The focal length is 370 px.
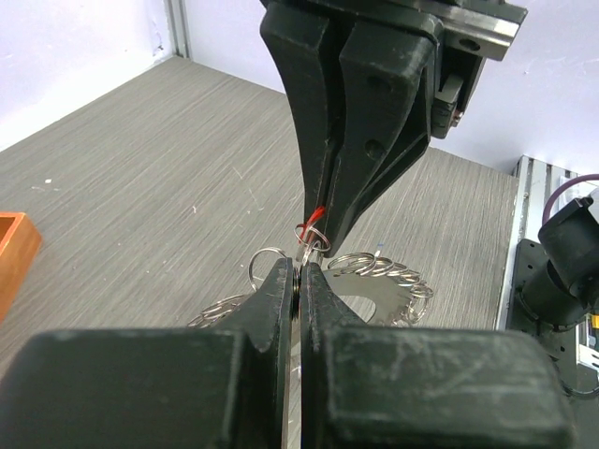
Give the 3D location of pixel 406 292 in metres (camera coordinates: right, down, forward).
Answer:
(0.057, 0.035, 0.195)

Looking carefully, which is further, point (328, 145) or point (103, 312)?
point (103, 312)

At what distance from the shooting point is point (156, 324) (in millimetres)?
386

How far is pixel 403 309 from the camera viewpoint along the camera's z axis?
0.206 meters

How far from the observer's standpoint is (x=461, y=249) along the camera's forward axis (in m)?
0.488

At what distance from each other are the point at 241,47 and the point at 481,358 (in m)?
0.815

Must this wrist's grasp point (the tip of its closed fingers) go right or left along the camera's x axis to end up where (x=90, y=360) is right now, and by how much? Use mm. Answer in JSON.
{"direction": "left", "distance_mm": 17}

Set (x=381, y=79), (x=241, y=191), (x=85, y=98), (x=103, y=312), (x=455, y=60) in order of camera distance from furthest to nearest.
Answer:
1. (x=85, y=98)
2. (x=241, y=191)
3. (x=103, y=312)
4. (x=455, y=60)
5. (x=381, y=79)

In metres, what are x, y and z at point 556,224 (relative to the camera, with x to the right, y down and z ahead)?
(0.254, -0.002, 0.360)

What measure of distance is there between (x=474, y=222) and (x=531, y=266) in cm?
9.3

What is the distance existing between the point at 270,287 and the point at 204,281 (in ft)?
1.097

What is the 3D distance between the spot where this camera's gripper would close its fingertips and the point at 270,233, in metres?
0.332

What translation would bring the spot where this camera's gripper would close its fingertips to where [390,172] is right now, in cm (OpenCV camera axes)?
(4.8, -4.4, 3.7)

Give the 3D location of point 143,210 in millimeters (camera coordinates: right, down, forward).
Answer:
(-207, -20, 486)

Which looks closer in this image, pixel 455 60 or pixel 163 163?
pixel 455 60

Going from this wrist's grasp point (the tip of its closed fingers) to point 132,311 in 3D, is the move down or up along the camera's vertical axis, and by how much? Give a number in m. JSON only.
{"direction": "down", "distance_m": 0.075}

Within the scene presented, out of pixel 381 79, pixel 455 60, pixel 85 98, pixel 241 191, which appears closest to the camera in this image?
pixel 381 79

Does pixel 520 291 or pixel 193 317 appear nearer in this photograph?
pixel 193 317

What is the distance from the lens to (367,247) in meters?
0.477

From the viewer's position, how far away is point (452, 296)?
1.442 feet

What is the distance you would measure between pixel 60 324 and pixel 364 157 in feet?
1.255

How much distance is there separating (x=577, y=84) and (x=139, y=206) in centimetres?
65.5

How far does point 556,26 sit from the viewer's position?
50.5 cm

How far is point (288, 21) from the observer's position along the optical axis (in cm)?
10.9

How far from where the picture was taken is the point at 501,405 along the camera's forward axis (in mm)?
30

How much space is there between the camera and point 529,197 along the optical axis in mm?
569

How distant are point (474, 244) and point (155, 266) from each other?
413 mm
